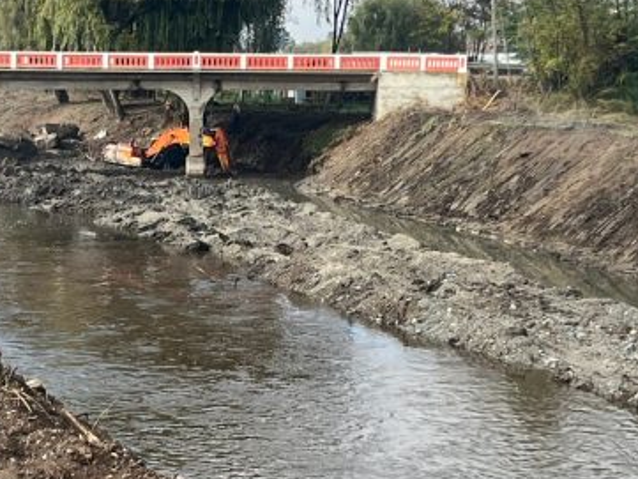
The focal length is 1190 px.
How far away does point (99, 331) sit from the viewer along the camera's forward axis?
23.4 metres

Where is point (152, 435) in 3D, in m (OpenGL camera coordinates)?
(-2.32, -2.73, -16.65)

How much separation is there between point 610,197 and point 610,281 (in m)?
6.30

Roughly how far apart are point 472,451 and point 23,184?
37.1 meters

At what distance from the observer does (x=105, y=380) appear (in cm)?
1958

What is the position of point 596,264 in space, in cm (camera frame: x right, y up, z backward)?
(762, -67, -3342)

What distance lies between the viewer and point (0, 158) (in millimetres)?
61544

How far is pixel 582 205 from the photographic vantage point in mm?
37341

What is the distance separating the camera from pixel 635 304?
90.9ft

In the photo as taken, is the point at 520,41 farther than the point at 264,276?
Yes

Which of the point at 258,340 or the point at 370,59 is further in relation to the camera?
the point at 370,59

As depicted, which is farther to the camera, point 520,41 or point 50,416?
point 520,41

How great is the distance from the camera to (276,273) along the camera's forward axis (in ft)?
97.5

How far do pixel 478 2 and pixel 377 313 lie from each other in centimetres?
4775

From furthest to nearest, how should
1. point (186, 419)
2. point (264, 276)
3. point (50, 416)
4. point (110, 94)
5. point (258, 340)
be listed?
point (110, 94) → point (264, 276) → point (258, 340) → point (186, 419) → point (50, 416)

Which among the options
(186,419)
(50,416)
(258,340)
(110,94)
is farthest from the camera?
(110,94)

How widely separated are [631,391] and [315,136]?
42856 millimetres

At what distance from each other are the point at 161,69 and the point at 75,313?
3308 centimetres

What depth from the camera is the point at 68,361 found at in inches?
822

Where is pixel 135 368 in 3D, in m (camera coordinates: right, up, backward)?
(-3.17, -2.22, -20.50)

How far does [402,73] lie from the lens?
185 ft

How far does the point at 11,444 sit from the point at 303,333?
11412 mm

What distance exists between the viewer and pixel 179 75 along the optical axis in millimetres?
57102
